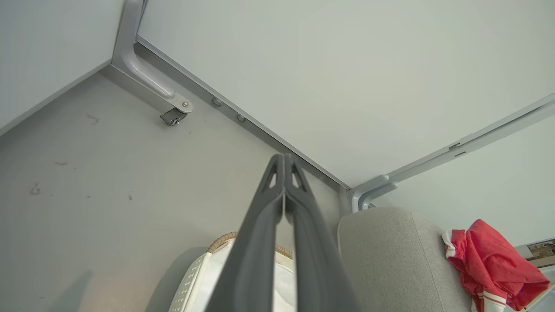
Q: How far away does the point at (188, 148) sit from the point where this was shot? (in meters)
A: Close to 0.59 m.
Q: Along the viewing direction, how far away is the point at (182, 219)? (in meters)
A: I'd estimate 0.49 m.
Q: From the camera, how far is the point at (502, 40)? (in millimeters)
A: The camera is 460 mm from the point at (502, 40).
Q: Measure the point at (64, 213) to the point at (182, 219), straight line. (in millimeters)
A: It's about 213 mm.
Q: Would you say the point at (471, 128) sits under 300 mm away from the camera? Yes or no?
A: No
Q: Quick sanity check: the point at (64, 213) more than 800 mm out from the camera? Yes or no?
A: No
